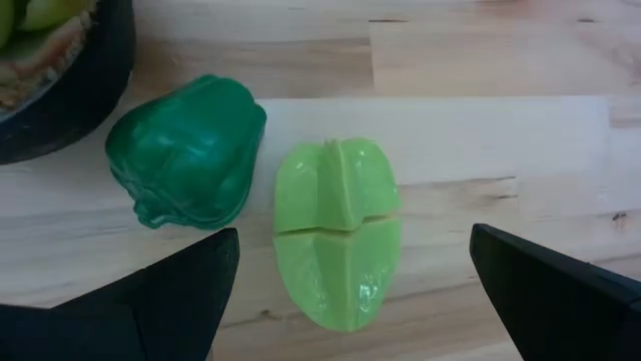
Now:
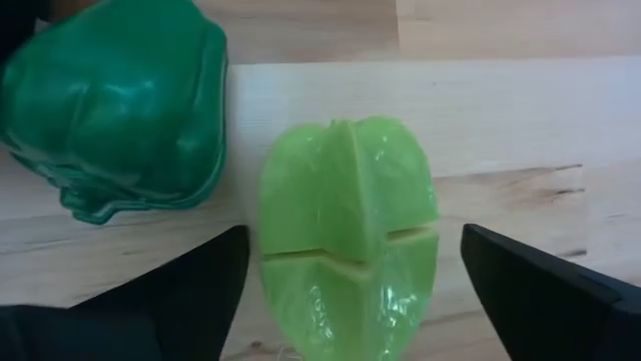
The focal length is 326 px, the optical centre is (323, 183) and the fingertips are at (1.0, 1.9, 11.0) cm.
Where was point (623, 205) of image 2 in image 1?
[548, 207]
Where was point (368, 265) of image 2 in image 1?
[349, 234]
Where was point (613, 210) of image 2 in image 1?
[542, 211]
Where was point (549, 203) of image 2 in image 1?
[491, 205]
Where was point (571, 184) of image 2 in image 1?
[508, 191]
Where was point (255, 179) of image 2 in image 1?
[272, 180]
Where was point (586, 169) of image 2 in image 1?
[519, 180]
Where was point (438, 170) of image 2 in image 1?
[405, 179]
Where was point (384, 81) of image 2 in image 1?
[363, 112]
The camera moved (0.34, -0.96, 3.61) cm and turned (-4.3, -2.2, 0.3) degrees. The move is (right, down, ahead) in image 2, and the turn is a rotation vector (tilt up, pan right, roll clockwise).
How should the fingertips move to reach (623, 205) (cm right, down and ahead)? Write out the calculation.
Same point in image 1: (548, 207)
Lens distortion: small
Without the rotation = (548, 207) rotated by (4.3, 2.2, -0.3) degrees = (566, 182)
Shift in x = 566 - 623 = -57 px
Pixels from centre = 566 - 323 = 243 px
Depth = (focal length * move right - pixels from centre * move ahead) / shift = (326 * 0.34 - 243 * 3.61) / (-57) = (110.84 - 877.23) / (-57) = -766.39 / (-57) = 13.4 cm
Right of the camera ≈ 12.5 cm
Down from the camera ≈ 0.9 cm
From the fingertips = (right, down, depth) - fingertips = (12.5, 0.9, 13.4) - (1.0, 1.9, 11.0) = (11.5, -1.0, 2.4) cm
Is that point where the fingertips would close? no
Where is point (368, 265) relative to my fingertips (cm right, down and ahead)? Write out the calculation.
Same point in image 1: (349, 234)
Lens distortion: small
Without the rotation = (349, 234) rotated by (4.3, 2.2, -0.3) degrees = (362, 209)
Shift in y = 209 - 265 = -56 px
Pixels from centre = 209 - 183 = 26 px
Depth = (focal length * move down - pixels from centre * move ahead) / shift = (326 * (-0.96) - 26 * 3.61) / (-56) = (-312.96 - 93.86) / (-56) = -406.82 / (-56) = 7.3 cm
Right of the camera = (x - centre x) * depth / focal length = (368 - 323) * 7.3 / 326 = 1.0 cm
Down from the camera = (y - centre y) * depth / focal length = (265 - 183) * 7.3 / 326 = 1.8 cm
From the fingertips = (right, down, depth) - fingertips = (1.0, 1.8, 7.3) - (1.0, 1.9, 11.0) = (0.0, -0.1, -3.7) cm
Is that point where the fingertips would close? maybe
